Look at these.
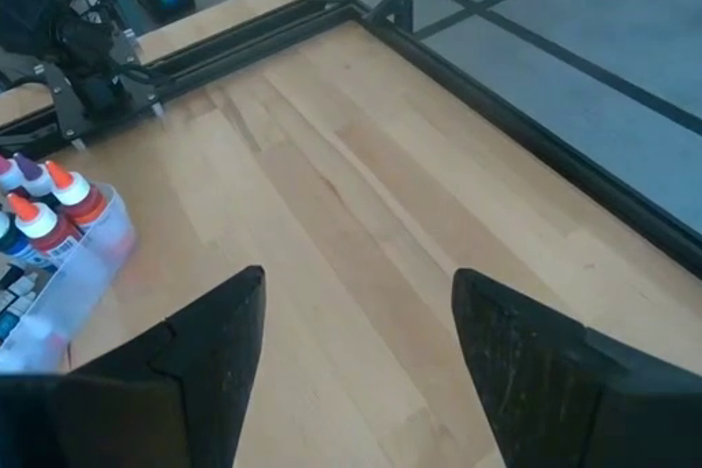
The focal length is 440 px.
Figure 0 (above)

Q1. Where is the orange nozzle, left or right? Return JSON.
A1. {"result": "left"}

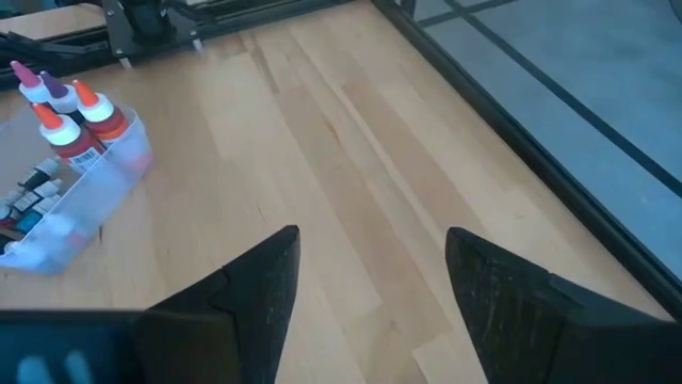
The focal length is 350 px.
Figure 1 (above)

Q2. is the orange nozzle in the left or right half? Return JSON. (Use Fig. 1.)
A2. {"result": "left"}

